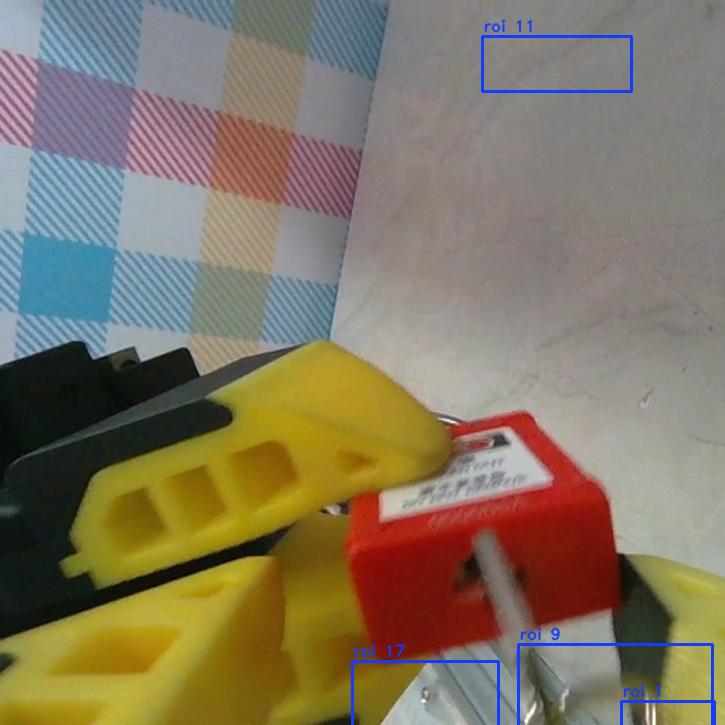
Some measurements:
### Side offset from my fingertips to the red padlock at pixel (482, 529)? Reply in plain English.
The lateral move that lines the hand up with the red padlock at pixel (482, 529) is 0.005 m to the right.

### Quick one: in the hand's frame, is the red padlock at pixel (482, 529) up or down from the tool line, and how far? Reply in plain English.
Looking through the wrist camera, the vertical separation between the gripper's forward line and the red padlock at pixel (482, 529) is 0.017 m up.

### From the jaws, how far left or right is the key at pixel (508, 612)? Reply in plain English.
The arm's lateral step to align the jaws with the key at pixel (508, 612) is 0.008 m to the right.

